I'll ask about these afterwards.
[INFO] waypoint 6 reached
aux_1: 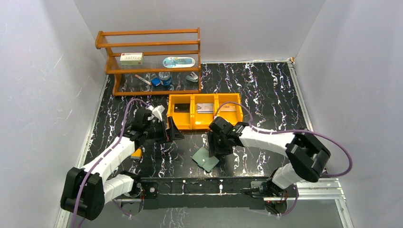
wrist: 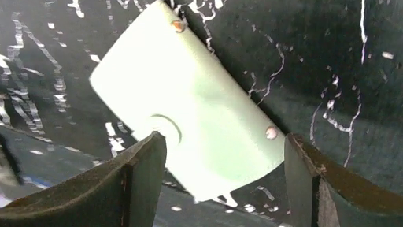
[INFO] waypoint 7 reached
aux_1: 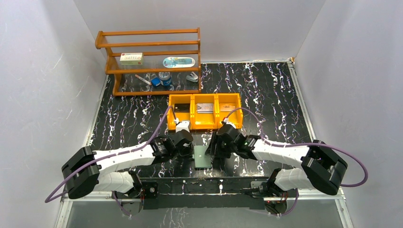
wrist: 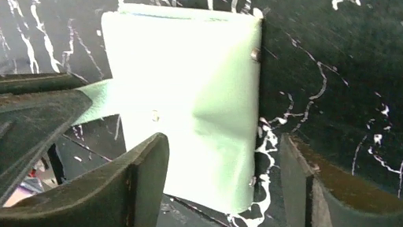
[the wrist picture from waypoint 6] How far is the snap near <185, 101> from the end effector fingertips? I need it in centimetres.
4.3
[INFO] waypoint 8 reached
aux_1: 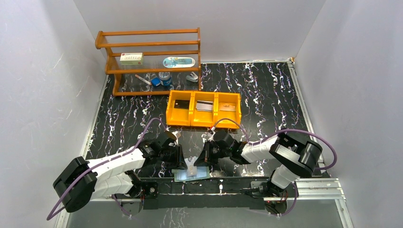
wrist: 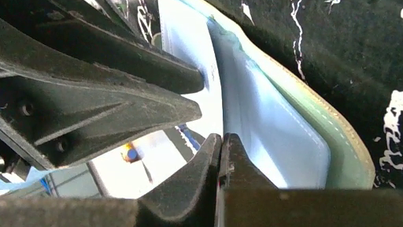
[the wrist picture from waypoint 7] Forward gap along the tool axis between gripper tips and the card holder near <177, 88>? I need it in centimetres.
3.6
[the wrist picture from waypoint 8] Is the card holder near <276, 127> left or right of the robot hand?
right
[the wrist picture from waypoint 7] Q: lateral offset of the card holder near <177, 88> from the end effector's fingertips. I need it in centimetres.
left 2.4
